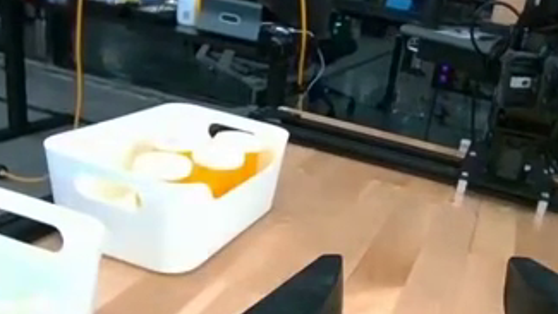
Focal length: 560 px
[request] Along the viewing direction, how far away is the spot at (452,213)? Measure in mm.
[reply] Looks like 625 mm.
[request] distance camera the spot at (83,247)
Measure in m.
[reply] Estimated at 0.344 m.
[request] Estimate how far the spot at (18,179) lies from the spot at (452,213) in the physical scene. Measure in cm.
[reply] Looks like 218.1 cm.
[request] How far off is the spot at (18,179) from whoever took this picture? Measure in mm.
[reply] Estimated at 2428 mm.
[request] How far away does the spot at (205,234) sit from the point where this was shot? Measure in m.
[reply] That's 0.466 m.
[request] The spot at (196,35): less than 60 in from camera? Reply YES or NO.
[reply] NO
